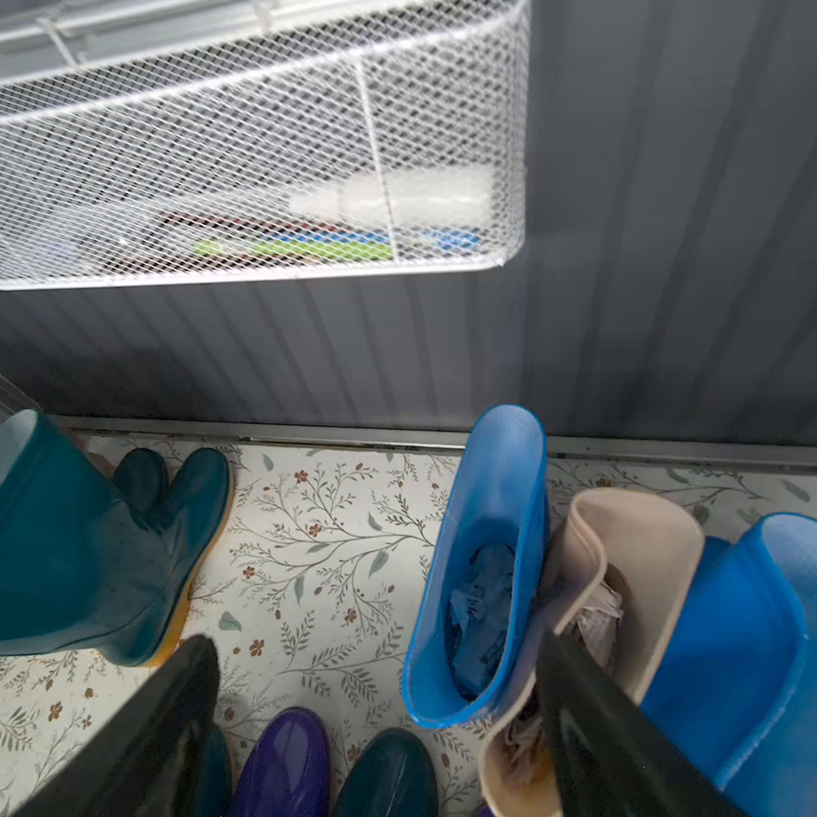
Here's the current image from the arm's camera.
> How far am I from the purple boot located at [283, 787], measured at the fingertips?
39.2 cm
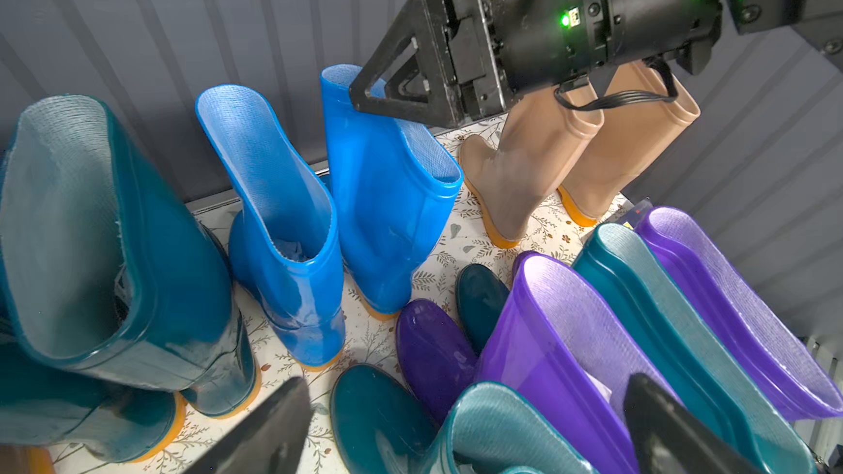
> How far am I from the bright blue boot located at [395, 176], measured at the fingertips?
18.8 cm
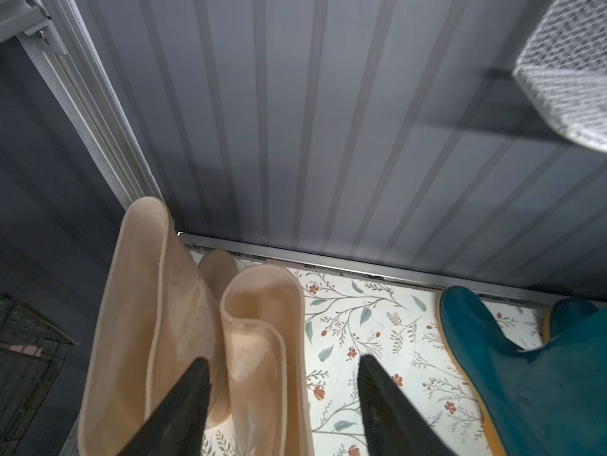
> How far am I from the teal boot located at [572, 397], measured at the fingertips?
34.6 cm
